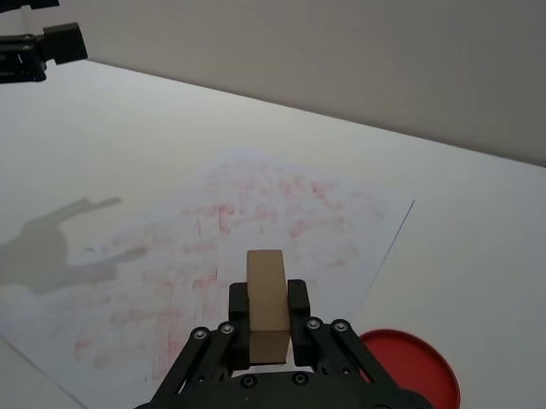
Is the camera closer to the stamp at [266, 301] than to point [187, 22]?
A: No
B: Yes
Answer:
B
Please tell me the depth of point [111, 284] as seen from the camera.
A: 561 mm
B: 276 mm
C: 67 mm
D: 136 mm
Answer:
B
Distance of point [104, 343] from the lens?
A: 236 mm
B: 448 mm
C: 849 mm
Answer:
A
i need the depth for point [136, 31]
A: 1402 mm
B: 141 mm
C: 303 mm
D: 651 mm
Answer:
D
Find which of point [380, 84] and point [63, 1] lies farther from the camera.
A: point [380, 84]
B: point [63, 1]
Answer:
B
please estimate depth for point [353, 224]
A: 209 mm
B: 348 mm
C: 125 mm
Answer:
B
